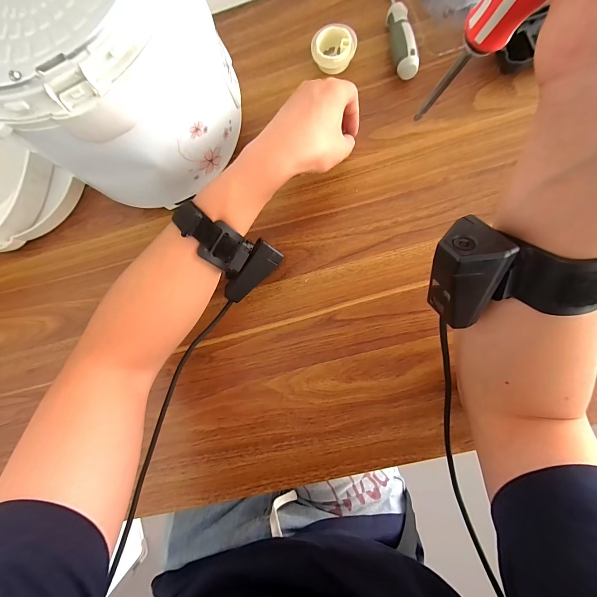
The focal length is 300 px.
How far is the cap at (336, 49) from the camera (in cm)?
36.1
